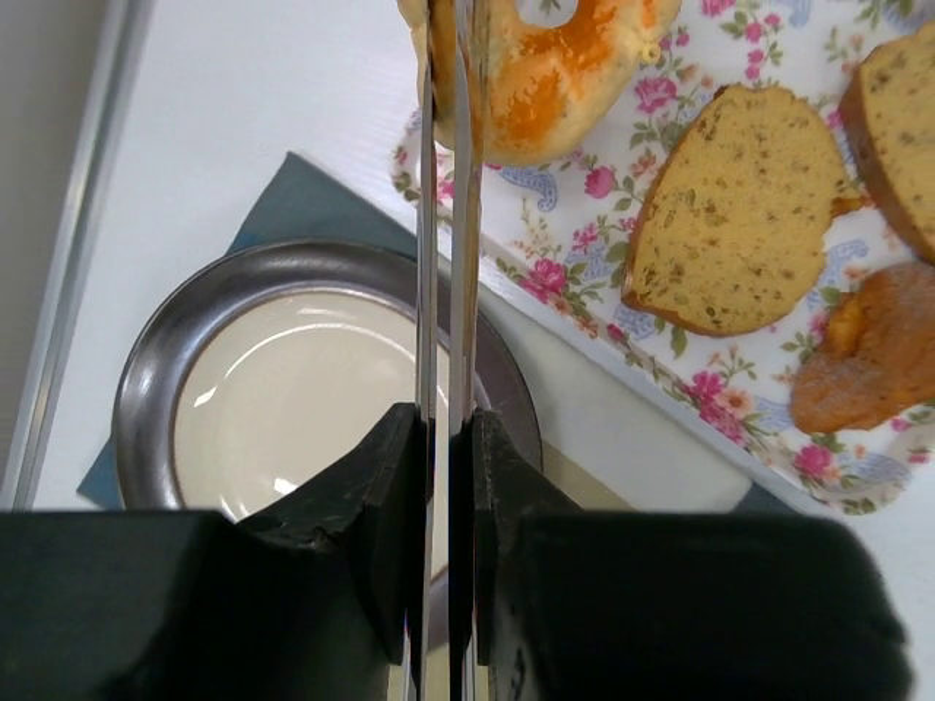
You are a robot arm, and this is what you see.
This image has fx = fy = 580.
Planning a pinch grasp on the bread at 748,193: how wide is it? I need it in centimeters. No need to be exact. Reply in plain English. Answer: A gripper closing on the bread at 748,193 needs an opening of about 8 centimeters.
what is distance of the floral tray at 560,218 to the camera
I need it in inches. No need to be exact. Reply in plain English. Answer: The distance from the camera to the floral tray at 560,218 is 11 inches.
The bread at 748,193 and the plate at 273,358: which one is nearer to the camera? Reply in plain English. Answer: Of the bread at 748,193 and the plate at 273,358, the shallower in depth is the bread.
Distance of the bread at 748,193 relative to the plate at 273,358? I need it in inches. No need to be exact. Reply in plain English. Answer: The vector from the plate at 273,358 to the bread at 748,193 has a length of 10 inches.
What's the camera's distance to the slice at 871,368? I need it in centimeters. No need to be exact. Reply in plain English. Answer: The slice at 871,368 sits 26 centimeters from the camera.
